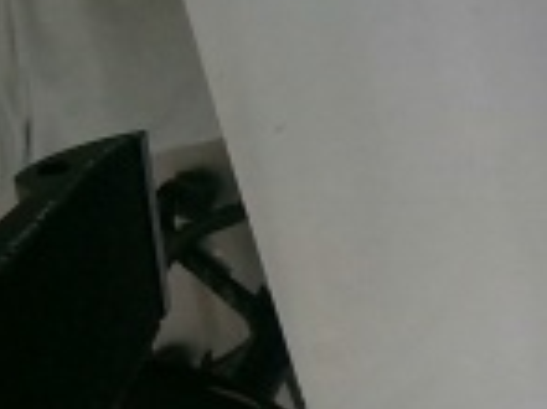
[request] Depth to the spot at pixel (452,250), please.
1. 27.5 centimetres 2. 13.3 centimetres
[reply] 1
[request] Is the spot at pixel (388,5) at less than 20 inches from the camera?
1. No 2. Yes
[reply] 2
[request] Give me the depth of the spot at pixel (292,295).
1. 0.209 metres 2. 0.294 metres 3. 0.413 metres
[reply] 2
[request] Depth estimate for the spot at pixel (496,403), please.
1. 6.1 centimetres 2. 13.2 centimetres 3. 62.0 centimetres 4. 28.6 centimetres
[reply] 4
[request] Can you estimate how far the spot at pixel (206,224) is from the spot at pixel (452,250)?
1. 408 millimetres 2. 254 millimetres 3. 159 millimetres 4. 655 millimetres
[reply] 4
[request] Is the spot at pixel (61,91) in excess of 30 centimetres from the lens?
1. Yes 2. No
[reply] 1
